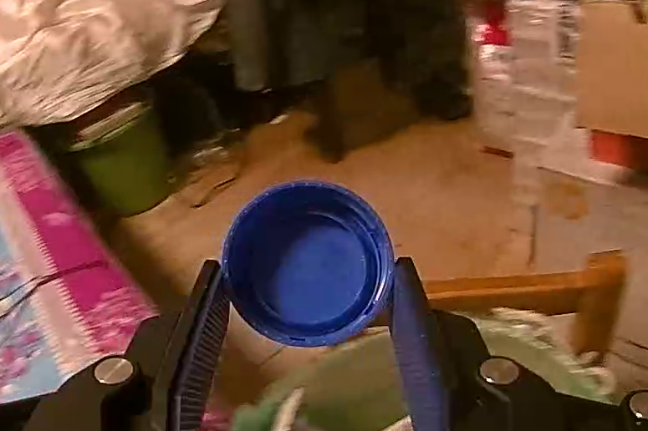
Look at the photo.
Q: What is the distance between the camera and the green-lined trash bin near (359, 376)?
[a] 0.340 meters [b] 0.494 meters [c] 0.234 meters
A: [a] 0.340 meters
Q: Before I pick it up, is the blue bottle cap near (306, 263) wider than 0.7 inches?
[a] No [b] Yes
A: [b] Yes
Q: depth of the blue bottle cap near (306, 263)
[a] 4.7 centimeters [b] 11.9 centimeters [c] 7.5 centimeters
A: [b] 11.9 centimeters
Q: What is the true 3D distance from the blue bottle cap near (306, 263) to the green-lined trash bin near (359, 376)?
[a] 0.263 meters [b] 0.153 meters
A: [a] 0.263 meters
